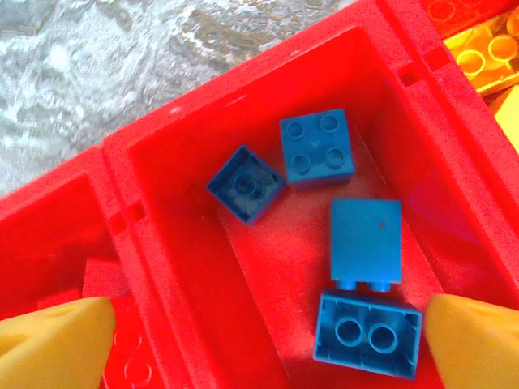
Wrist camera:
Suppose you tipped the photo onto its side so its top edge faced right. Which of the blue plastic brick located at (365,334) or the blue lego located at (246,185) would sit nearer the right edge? The blue lego
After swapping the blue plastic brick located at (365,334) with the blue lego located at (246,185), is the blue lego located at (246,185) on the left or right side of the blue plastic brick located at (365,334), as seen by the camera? Right
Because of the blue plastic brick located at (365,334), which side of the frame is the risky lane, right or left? Right
